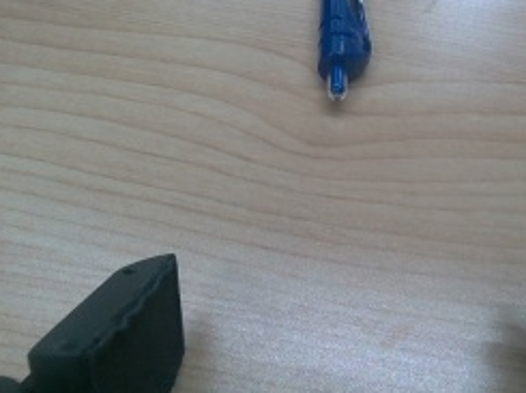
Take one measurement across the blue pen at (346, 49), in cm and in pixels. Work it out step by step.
True size ≈ 1.5 cm
Opposite edges: (320, 49), (370, 49)
Apparent size = 370 − 320 = 50 px
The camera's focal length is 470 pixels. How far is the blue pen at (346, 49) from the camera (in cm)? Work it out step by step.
Distance = focal length × true size / apparent size = 470 × 1.5 / 50 = 14.1 cm
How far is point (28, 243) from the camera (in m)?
0.12
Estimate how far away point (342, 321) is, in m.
0.11
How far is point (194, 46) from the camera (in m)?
0.15
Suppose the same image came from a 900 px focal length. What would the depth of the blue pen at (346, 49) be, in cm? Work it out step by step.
Distance = focal length × true size / apparent size = 900 × 1.5 / 50 = 27.0 cm
